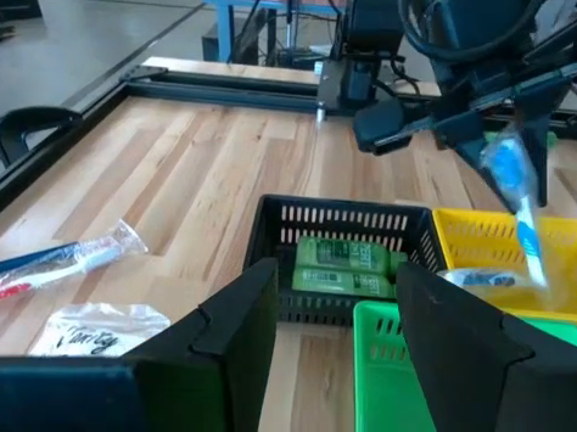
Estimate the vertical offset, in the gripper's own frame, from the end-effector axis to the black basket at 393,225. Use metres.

Shift 0.077 m down.

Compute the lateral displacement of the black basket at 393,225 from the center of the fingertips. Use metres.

Roughly 0.073 m to the right.

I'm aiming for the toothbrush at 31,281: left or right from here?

Should be left.

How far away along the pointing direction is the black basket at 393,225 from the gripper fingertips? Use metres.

About 0.243 m along the axis.

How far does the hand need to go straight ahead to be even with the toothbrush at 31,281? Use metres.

That'd be 0.188 m.

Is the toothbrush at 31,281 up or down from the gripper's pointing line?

Move the gripper down.

